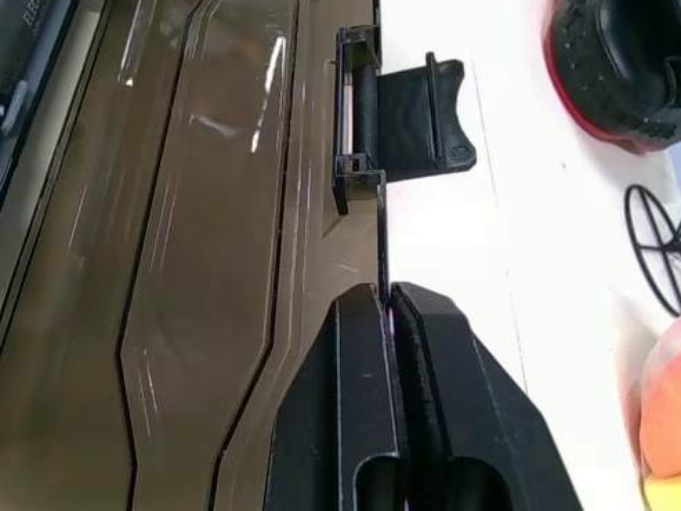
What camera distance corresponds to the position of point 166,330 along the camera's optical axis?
140mm

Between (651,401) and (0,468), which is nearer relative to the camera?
(0,468)

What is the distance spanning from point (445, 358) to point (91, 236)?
0.369 feet

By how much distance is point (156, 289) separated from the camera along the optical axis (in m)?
0.14

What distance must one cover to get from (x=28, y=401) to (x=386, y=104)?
0.12 m

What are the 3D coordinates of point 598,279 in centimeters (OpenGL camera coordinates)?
(17.8, -1.7, -38.7)

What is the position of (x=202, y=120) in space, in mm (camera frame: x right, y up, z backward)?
(-44, 43, -171)

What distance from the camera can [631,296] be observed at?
408 mm

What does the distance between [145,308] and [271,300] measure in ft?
0.11

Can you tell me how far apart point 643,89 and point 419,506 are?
1.447 feet

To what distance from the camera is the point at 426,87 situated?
0.14 m

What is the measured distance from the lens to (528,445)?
0.06 metres

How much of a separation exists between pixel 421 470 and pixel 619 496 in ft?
1.02

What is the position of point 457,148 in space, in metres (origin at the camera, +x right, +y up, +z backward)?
(0.030, 0.027, -0.141)

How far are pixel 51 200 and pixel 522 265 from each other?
0.27 metres

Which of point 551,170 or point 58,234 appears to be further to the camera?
point 551,170

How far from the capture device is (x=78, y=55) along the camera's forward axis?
0.541 feet

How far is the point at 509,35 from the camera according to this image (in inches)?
16.64

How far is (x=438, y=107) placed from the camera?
14.1 centimetres

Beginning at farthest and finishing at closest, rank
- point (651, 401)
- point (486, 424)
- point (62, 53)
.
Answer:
point (651, 401) > point (62, 53) > point (486, 424)

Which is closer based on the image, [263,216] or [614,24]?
[263,216]

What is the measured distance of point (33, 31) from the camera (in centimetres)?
15.3

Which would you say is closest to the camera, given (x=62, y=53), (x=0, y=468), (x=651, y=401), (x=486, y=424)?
(x=486, y=424)
